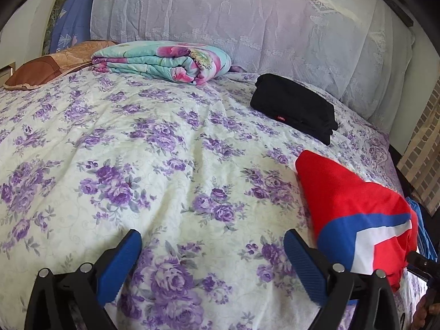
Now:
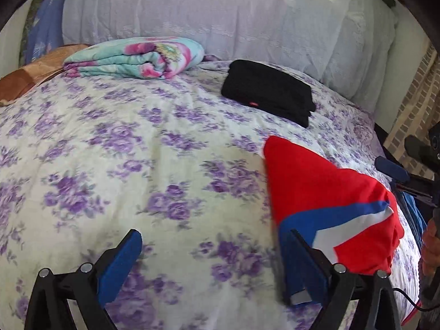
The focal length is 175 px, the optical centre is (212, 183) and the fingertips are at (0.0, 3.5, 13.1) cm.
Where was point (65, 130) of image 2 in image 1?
[101, 120]
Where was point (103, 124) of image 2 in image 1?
[143, 119]
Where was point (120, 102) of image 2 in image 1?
[157, 101]
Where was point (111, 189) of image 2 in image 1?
[157, 185]
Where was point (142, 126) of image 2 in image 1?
[182, 127]
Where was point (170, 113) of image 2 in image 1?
[207, 119]
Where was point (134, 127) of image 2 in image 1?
[175, 127]
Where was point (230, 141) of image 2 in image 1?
[265, 152]
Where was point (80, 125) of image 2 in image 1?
[117, 117]
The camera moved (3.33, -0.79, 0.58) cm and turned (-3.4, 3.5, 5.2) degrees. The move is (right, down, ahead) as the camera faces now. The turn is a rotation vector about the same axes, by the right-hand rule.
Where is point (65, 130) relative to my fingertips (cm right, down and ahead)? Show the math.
In image 1: (101, 120)
Lens distortion: too large to triangulate
Depth ≈ 16.6 cm
Right of the camera ≈ -19.8 cm
Down from the camera ≈ -7.0 cm
From the fingertips = (right, down, depth) - fingertips = (-19.8, -7.0, 16.6) - (0.0, 3.5, 13.1) = (-19.8, -10.5, 3.5) cm
If I closed now, would that point be between the fingertips? no
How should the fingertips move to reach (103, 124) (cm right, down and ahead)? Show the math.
In image 1: (143, 119)
Lens distortion: too large to triangulate
Depth ≈ 18.8 cm
Right of the camera ≈ -14.4 cm
Down from the camera ≈ -7.7 cm
From the fingertips = (right, down, depth) - fingertips = (-14.4, -7.7, 18.8) - (0.0, 3.5, 13.1) = (-14.4, -11.2, 5.7) cm
If I closed now, would that point be between the fingertips? no
